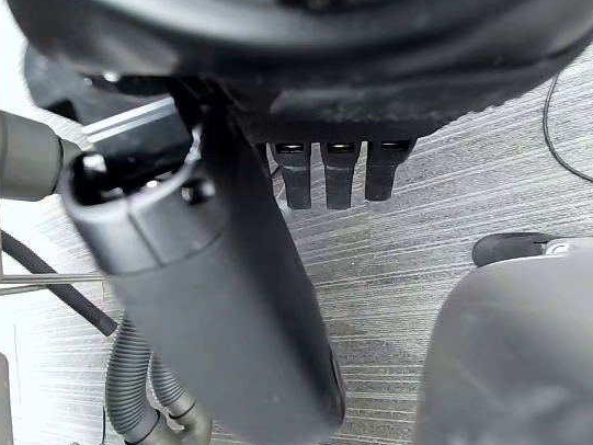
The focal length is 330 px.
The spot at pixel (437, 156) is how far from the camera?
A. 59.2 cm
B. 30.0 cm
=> A
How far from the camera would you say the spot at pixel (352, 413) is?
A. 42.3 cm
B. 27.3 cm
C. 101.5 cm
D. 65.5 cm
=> D
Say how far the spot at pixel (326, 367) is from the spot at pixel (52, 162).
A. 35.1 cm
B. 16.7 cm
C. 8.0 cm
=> A
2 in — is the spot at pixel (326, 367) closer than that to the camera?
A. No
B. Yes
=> A
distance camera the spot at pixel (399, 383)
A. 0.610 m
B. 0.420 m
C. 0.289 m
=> A
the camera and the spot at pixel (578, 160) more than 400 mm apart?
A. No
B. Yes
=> B
